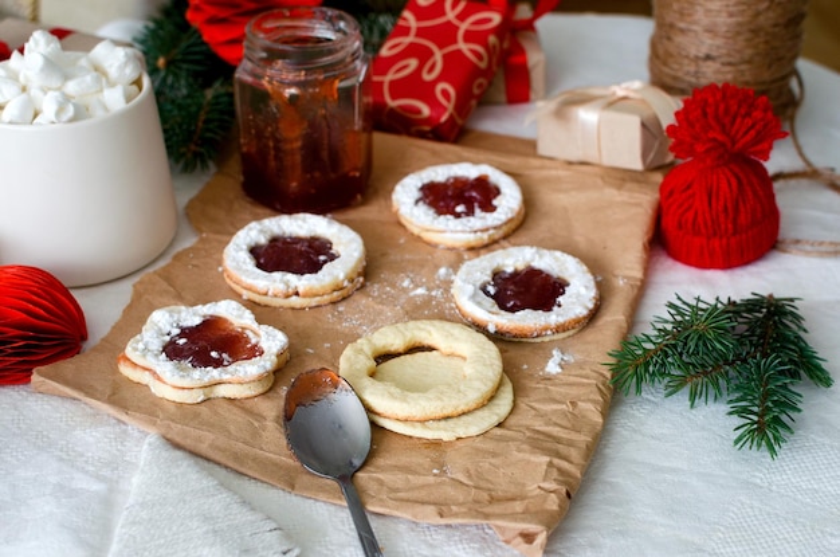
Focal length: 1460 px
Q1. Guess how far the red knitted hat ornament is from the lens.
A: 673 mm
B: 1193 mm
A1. A

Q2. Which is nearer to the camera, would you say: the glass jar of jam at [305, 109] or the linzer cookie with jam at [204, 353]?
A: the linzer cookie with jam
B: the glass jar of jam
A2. A

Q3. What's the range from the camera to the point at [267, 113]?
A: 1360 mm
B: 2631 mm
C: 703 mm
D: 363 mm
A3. C

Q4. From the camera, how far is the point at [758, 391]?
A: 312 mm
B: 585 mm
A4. B

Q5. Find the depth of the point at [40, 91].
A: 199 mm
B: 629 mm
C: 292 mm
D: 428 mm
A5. B

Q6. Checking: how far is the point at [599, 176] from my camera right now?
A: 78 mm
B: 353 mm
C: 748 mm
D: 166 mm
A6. C

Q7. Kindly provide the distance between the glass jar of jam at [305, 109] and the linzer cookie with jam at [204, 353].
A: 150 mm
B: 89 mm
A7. A

